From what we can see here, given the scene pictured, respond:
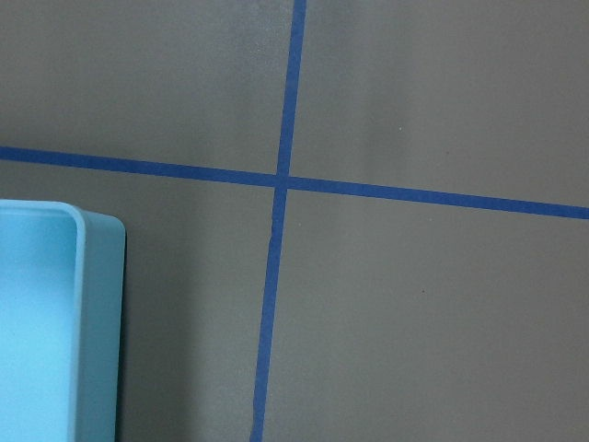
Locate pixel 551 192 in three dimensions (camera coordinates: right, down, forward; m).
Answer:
(0.221, -0.023, 0.364)

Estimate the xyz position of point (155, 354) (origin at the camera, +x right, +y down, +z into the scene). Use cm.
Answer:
(-11.2, 10.9, 34.0)

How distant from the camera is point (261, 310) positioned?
34.6cm

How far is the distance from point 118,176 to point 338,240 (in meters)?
0.183

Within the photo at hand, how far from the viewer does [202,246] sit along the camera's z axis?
1.120 ft

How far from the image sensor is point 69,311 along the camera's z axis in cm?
32.9

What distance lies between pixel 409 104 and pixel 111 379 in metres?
0.317

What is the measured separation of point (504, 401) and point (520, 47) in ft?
0.993

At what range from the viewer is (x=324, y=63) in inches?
13.62

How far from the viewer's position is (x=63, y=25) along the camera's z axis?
32.9 centimetres

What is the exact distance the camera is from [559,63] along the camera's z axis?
362 millimetres

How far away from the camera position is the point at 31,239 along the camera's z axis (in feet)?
1.072

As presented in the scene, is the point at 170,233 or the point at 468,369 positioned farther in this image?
the point at 468,369

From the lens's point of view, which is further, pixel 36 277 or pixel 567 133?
pixel 567 133

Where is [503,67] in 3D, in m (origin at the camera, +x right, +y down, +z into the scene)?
(0.177, -0.128, 0.358)

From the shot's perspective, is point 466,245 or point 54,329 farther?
point 466,245

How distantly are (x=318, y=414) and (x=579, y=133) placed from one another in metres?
0.327

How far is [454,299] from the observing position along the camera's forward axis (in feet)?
1.179

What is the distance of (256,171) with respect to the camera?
344mm

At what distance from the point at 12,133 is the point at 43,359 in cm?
17.7

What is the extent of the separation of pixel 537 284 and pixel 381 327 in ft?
0.461
